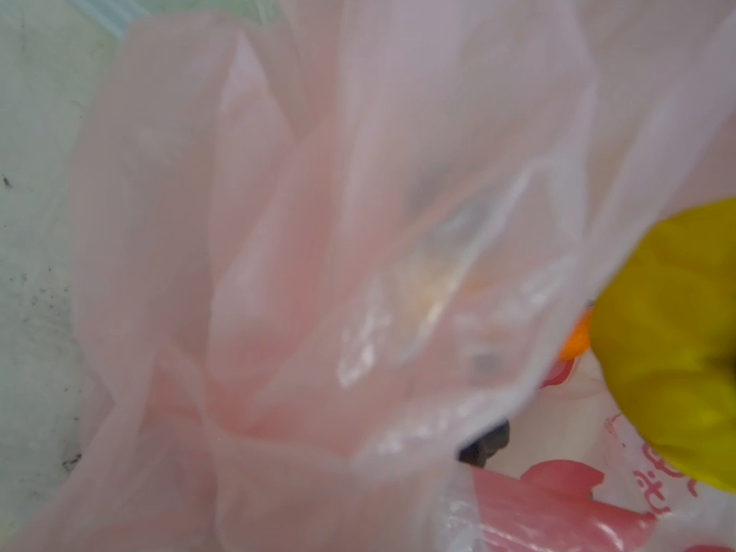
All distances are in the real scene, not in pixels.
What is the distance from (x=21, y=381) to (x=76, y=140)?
7.8 centimetres

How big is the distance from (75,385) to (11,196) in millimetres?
60

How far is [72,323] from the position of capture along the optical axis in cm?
11.0

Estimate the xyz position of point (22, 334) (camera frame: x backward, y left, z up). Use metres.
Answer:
(-0.102, 0.106, -0.017)

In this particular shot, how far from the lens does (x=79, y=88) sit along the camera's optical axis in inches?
4.81

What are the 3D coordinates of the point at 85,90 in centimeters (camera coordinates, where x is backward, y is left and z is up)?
(-12.3, 10.2, 6.3)

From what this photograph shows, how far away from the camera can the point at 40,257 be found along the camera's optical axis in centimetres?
10.7

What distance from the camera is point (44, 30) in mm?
118

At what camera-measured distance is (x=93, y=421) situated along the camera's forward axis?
11.2cm

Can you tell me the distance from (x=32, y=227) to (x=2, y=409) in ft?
0.172

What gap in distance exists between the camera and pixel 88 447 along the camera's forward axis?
0.108 metres

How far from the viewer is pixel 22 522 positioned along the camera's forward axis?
95mm

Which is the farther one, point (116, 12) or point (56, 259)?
point (116, 12)

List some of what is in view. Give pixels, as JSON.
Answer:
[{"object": "bag", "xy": [290, 217]}]

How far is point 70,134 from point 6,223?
1.41 inches

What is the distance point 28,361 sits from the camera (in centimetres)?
10.1
